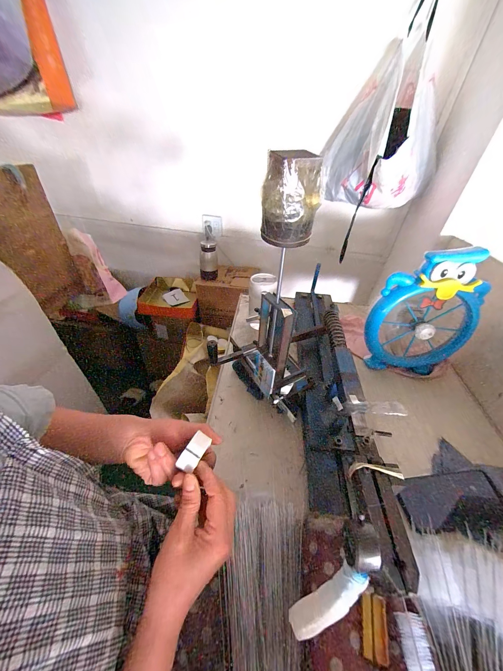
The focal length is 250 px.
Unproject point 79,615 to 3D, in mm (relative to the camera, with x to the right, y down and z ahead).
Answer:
(-134, 219, 192)

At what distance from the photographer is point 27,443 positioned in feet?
0.70

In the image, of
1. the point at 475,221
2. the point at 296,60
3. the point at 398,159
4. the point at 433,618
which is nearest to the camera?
the point at 433,618

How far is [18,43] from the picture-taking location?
29.23 inches

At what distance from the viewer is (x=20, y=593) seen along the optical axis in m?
0.17

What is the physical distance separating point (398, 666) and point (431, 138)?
1181 millimetres

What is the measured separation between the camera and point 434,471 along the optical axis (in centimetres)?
44.0

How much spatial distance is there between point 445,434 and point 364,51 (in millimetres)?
1038

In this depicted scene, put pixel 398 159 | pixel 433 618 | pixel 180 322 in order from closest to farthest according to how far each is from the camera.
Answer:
1. pixel 433 618
2. pixel 398 159
3. pixel 180 322

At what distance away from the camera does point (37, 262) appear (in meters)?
0.76

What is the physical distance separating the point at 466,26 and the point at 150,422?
1.22m

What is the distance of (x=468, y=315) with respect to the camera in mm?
536

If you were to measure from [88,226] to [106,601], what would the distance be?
1.57 meters

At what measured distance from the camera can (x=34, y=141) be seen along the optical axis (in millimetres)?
1131

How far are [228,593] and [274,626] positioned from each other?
62mm

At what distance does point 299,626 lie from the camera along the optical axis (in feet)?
0.81

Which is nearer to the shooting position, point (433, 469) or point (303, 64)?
point (433, 469)

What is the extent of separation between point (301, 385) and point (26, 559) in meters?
0.43

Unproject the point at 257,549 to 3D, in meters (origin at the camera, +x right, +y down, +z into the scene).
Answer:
(0.008, 0.299, 0.343)

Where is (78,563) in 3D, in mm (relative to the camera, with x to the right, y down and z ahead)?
(-148, 195, 210)

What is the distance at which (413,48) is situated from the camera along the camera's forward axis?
2.183 feet

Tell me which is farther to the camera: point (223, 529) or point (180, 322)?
point (180, 322)

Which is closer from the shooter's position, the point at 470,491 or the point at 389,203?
the point at 470,491
